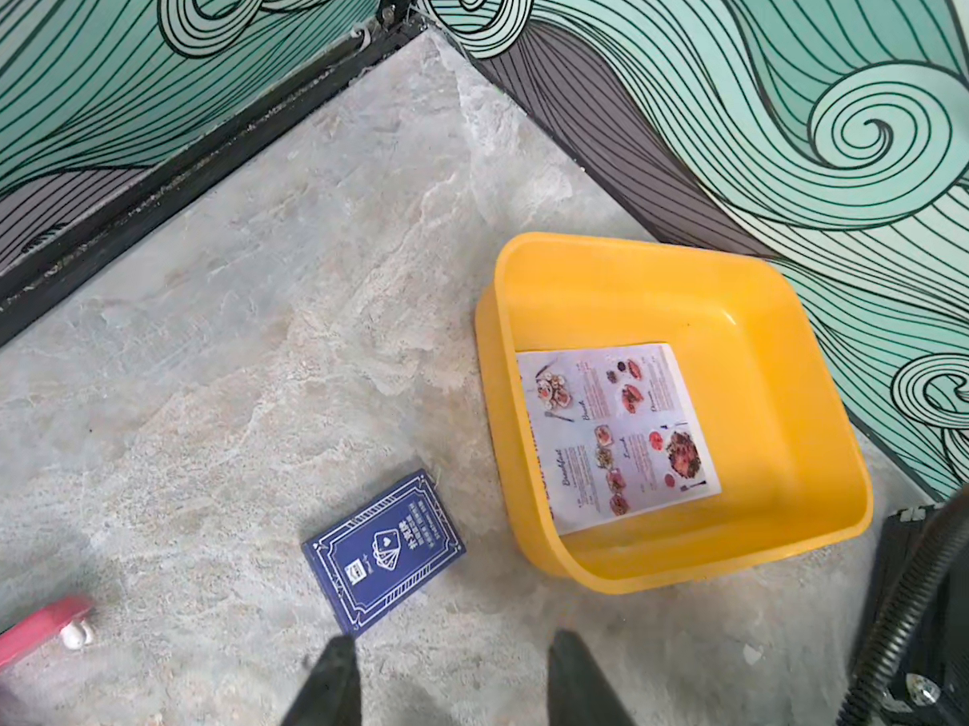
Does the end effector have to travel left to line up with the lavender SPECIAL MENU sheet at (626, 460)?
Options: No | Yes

No

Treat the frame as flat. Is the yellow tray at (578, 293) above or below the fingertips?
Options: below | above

above

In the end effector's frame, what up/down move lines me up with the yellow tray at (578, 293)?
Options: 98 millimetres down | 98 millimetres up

98 millimetres down

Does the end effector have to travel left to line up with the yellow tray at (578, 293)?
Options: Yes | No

No

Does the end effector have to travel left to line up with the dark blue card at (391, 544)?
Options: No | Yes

Yes

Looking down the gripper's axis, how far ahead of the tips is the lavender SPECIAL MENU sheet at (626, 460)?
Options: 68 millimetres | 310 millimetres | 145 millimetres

310 millimetres

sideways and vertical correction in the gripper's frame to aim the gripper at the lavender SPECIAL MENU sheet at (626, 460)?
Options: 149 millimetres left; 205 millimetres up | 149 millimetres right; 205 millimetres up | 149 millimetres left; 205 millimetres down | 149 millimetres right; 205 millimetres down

149 millimetres right; 205 millimetres down

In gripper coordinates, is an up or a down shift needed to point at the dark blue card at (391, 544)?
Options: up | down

down

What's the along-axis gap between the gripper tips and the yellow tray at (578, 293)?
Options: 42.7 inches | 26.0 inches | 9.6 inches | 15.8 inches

15.8 inches

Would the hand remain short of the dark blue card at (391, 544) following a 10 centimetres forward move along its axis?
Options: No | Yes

Yes

